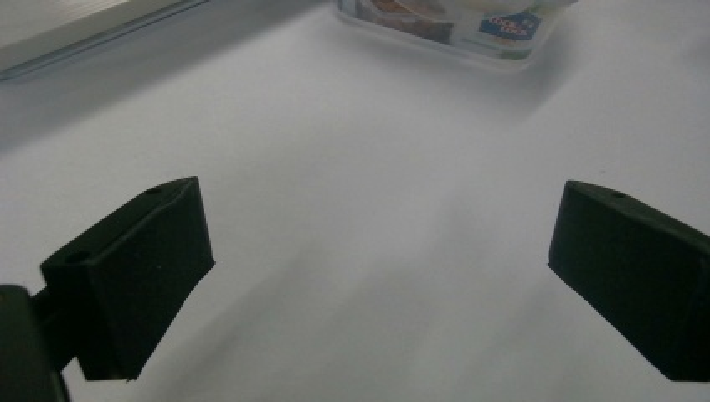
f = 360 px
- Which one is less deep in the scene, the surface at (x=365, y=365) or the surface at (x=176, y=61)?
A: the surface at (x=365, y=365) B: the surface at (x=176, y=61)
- A
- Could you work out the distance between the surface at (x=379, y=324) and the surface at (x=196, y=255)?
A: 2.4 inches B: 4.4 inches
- A
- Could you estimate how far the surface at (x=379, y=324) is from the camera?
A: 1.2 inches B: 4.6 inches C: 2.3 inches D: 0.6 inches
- B
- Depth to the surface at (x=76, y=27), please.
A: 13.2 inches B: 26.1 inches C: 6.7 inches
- C
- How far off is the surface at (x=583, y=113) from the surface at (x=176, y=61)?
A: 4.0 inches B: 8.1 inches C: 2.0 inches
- B
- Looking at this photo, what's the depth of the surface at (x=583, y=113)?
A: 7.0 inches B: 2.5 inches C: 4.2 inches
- A
